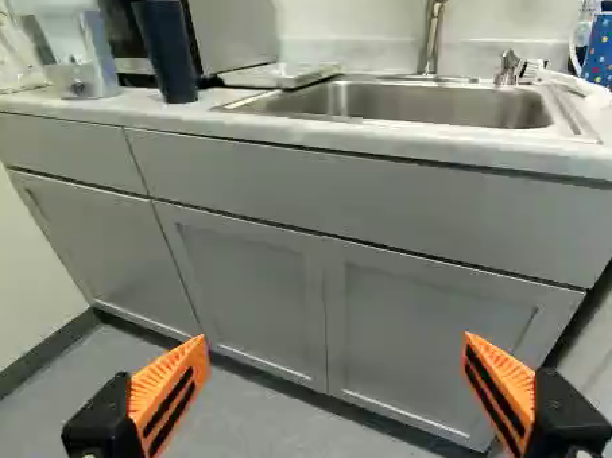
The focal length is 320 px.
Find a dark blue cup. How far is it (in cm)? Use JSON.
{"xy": [166, 53], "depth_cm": 59.7}
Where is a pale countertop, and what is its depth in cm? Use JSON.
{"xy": [394, 140], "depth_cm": 46.8}
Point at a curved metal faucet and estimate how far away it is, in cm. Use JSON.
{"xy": [433, 18], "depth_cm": 74.5}
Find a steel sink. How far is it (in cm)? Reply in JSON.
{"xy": [427, 107], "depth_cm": 82.9}
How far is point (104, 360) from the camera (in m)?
1.136
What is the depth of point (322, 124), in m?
0.506
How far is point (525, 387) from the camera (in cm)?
13.1
